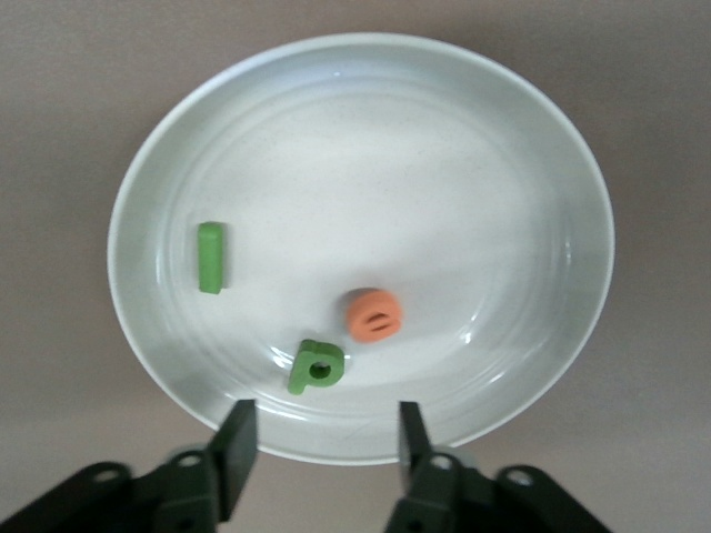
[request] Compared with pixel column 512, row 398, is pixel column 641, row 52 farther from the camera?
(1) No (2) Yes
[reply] (1) No
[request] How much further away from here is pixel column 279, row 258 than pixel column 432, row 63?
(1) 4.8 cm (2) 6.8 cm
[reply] (1) 4.8 cm
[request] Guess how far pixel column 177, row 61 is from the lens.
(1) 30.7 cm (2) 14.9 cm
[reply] (2) 14.9 cm
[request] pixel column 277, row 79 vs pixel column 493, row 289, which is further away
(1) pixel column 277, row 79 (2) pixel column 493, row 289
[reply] (2) pixel column 493, row 289
